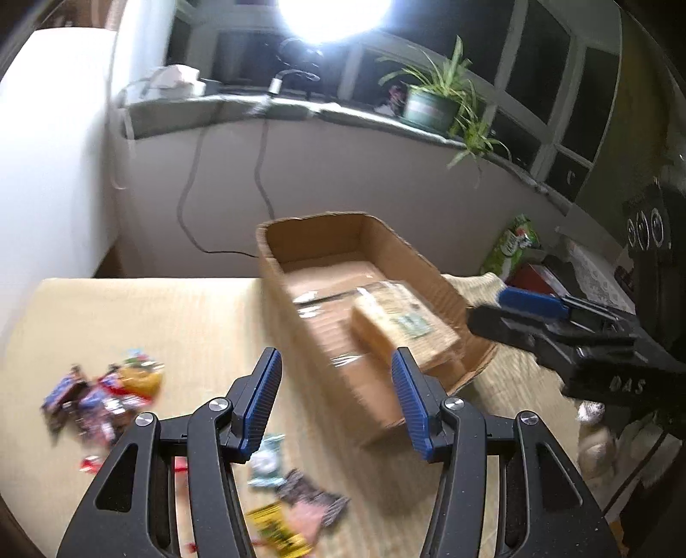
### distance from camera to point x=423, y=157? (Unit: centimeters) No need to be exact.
57 cm.

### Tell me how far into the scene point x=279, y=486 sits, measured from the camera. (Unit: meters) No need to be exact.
0.15 m.

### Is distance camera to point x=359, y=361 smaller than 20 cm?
No.

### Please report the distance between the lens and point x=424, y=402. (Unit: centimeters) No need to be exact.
7 cm.

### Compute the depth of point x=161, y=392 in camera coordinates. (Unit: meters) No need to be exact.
0.18 m.

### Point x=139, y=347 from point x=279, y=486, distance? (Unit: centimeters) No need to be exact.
19 cm.

